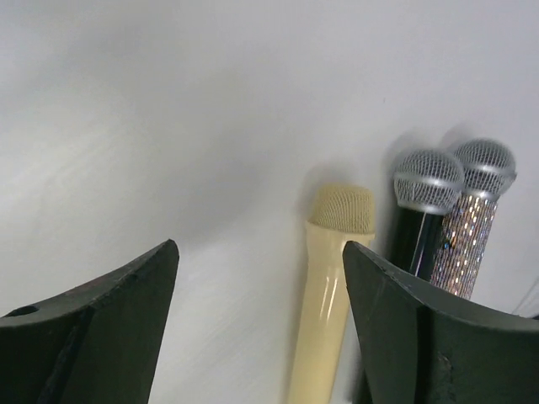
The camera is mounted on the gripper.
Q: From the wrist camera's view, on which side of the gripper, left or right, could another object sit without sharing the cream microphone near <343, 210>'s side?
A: Left
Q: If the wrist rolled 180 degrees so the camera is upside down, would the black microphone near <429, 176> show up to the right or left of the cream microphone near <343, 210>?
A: Left
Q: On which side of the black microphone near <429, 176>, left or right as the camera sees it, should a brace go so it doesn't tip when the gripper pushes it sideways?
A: Right
